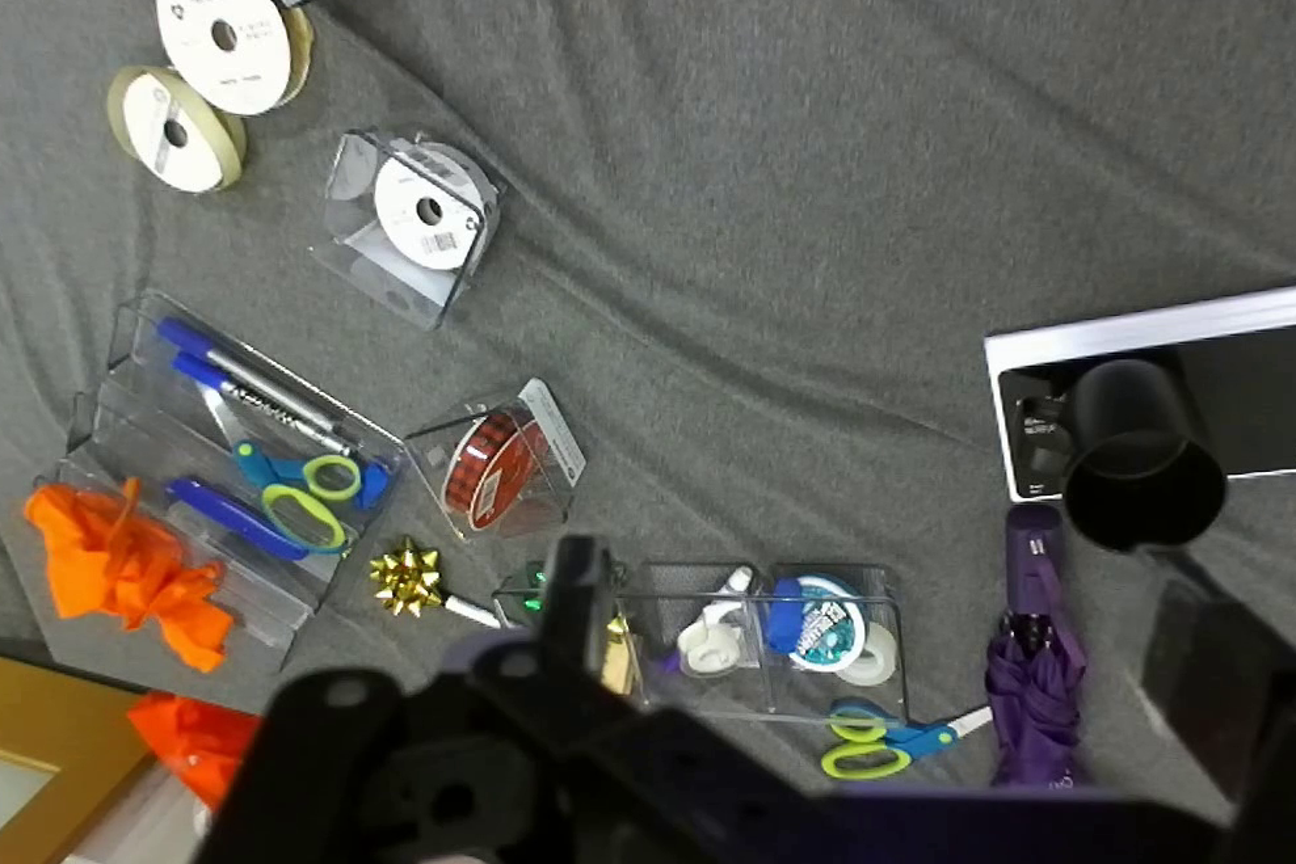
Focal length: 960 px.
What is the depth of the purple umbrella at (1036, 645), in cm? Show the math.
True size ≈ 6.5 cm
Opposite edges: (990, 643), (1081, 648)
Apparent size = √((1081 − 990)² + (648 − 643)²) = 91 px
Depth = focal length × true size ÷ apparent size = 960 × 6.5 ÷ 91 = 68.6 cm
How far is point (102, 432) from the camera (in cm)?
87.0
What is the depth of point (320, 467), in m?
0.827
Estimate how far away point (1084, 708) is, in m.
0.785
